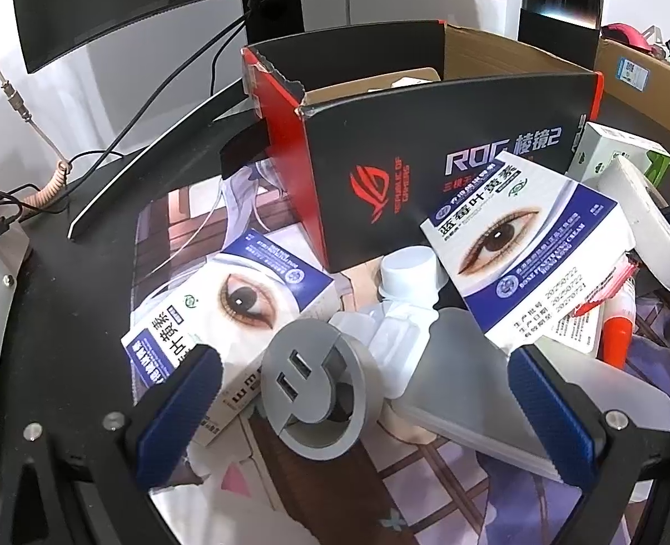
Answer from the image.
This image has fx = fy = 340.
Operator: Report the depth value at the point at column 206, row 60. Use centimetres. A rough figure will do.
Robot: That's 45 centimetres.
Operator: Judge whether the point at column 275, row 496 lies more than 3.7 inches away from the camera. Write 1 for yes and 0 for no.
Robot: 1
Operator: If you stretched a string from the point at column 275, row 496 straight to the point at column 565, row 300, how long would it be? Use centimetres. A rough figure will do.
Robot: Close to 14 centimetres.
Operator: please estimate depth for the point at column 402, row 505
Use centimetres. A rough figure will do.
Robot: Approximately 12 centimetres.
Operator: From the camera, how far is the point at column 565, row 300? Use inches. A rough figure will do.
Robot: Roughly 4 inches from the viewpoint.
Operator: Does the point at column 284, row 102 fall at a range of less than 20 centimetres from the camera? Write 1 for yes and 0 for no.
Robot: 1
